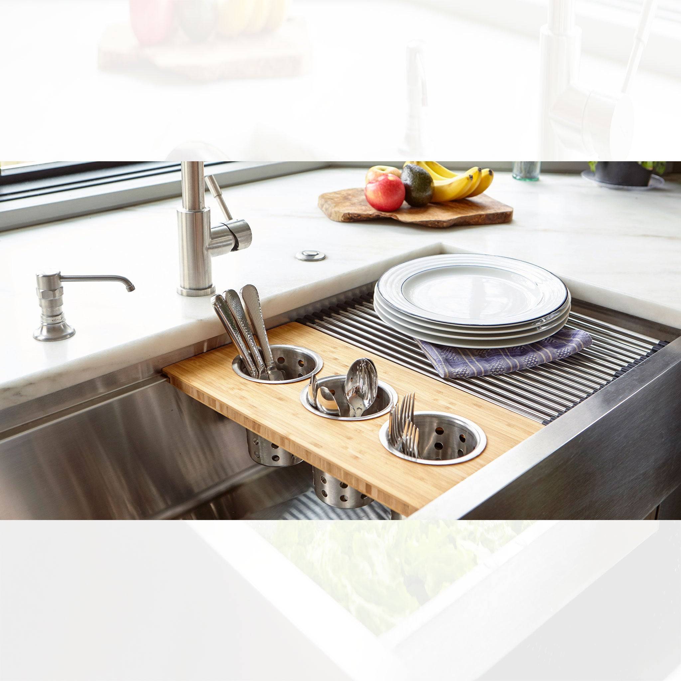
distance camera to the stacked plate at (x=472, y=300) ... 5.4 feet
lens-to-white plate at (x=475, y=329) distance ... 5.1 feet
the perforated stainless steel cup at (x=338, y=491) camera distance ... 4.9 feet
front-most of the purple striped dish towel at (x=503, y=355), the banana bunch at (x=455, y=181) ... The purple striped dish towel
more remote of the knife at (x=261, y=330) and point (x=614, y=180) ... Point (x=614, y=180)
